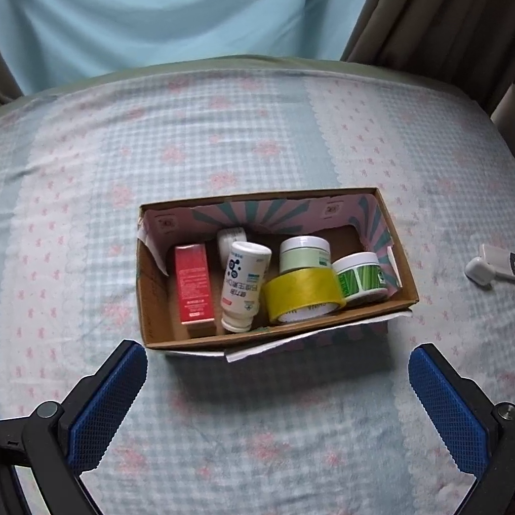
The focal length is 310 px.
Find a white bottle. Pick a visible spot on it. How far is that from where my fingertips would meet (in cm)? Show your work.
Where the fingertips would meet: at (278, 337), depth ≈ 13.1 cm
White bottle: at (242, 284), depth ≈ 35.8 cm
Ahead = object depth − fingertip depth = 35.8 − 13.1 = 22.7 cm
Right of the fingertips ≈ -4.2 cm
Down from the fingertips ≈ -0.2 cm
Straight-line distance = √(ahead² + right² + down²) = √(22.7² + (-4.2)² + (-0.2)²) = 23.1 cm
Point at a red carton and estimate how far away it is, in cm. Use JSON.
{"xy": [193, 282], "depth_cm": 37.9}
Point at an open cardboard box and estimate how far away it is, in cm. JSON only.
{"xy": [279, 339], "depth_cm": 32.3}
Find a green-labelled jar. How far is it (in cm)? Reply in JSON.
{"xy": [359, 274], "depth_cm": 38.8}
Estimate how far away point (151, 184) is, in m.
0.480
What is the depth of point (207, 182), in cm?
49.5
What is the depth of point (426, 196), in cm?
54.5
